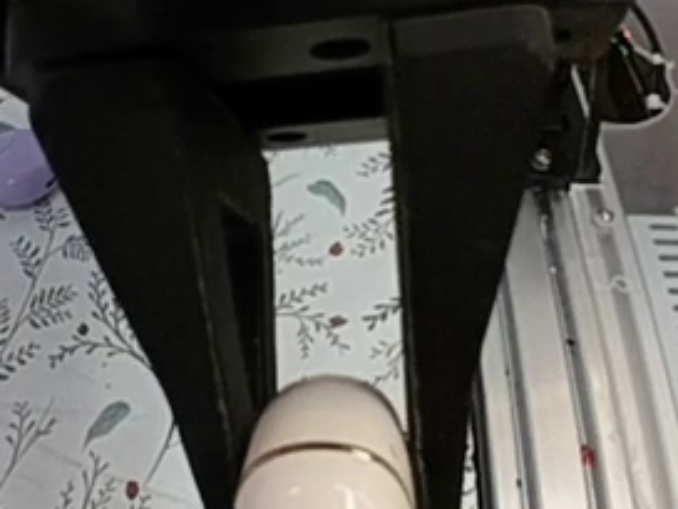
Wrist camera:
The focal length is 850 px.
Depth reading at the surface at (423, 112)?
approximately 10.0 cm
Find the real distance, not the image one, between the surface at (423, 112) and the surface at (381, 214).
approximately 33.7 cm
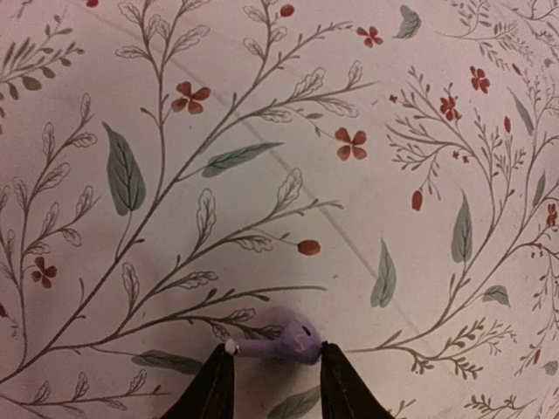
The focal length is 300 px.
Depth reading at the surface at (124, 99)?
approximately 9.7 cm
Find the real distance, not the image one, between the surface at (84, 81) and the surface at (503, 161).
approximately 19.8 cm
